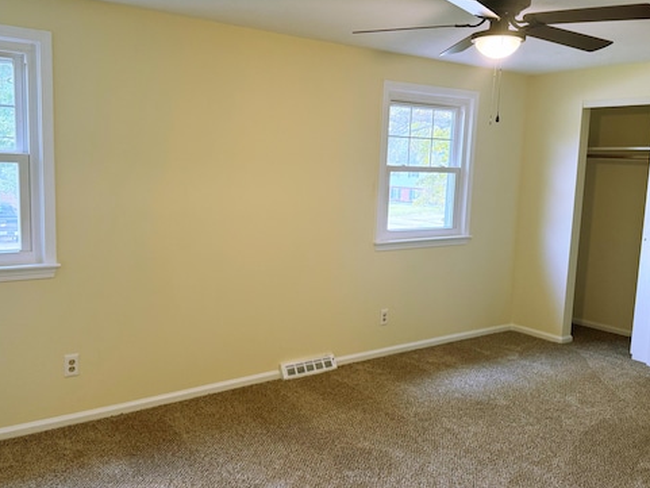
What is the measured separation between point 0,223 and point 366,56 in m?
2.64

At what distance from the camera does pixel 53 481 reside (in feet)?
8.56

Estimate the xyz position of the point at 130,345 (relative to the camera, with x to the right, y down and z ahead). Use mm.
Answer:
(-1166, 607, 3351)

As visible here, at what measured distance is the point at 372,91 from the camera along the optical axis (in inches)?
165

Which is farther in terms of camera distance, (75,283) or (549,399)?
(549,399)

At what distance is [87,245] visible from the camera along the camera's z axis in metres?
3.14

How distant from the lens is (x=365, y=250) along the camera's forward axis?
14.2ft

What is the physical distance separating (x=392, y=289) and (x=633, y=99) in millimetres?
2382

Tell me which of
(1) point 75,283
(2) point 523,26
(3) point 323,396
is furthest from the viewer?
(3) point 323,396

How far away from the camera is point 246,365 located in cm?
386

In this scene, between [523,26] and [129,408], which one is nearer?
[523,26]

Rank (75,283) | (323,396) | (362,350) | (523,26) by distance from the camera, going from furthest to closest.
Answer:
(362,350), (323,396), (75,283), (523,26)

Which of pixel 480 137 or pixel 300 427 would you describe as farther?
pixel 480 137

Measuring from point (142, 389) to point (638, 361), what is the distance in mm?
3837

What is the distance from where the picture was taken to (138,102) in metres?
3.20

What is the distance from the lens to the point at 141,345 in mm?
3390

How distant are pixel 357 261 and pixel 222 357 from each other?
125cm

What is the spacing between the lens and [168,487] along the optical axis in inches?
103

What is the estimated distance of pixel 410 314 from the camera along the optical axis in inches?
185

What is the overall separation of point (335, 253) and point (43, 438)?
7.24ft

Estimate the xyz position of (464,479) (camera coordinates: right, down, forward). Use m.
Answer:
(0.68, 1.16, 2.79)

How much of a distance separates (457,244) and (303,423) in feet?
7.50

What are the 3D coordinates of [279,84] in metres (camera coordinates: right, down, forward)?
(-0.30, -1.05, 3.73)
